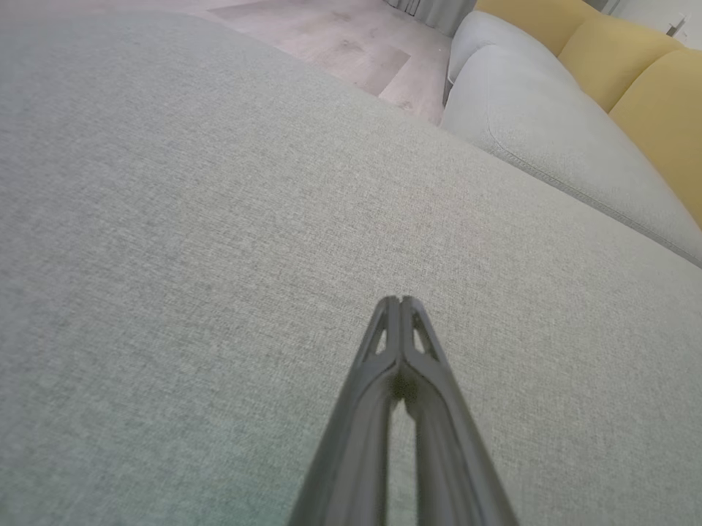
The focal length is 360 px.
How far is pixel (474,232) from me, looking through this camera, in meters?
The z-distance from the camera to pixel (474,232) is 0.246 m.
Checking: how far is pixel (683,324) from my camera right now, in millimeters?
Measured from the camera, pixel (683,324) is 255 mm away.
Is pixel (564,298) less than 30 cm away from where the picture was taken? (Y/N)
Y
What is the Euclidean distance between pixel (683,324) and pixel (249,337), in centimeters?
Taking depth into account, pixel (683,324) and pixel (249,337) are 33.1 cm apart.
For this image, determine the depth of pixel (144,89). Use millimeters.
In this image, the depth of pixel (144,89) is roughly 251 mm.
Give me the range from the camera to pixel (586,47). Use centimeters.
Pixel (586,47) sits 179.1 cm from the camera.
